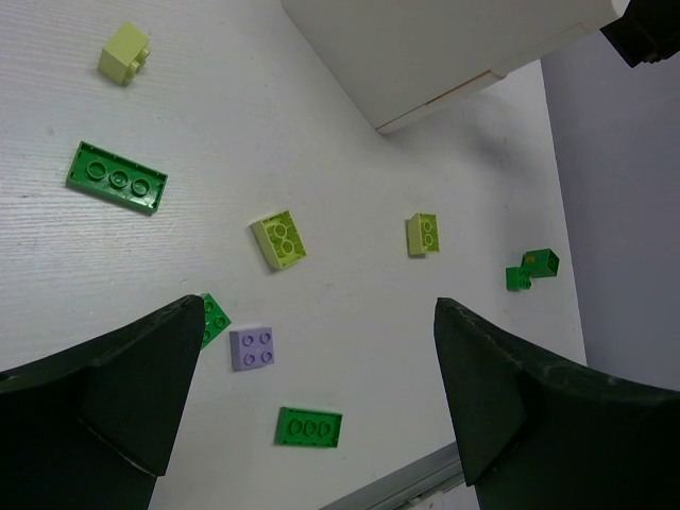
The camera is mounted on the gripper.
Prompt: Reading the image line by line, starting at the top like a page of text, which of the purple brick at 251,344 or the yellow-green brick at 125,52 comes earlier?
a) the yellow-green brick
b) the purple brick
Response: a)

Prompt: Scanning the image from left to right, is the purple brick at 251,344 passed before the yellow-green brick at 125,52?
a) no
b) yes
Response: a)

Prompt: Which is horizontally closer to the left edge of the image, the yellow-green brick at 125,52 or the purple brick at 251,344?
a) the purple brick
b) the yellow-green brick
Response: b)

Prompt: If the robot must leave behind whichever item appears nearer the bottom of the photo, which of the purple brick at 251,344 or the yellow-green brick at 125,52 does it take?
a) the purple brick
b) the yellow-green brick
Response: b)

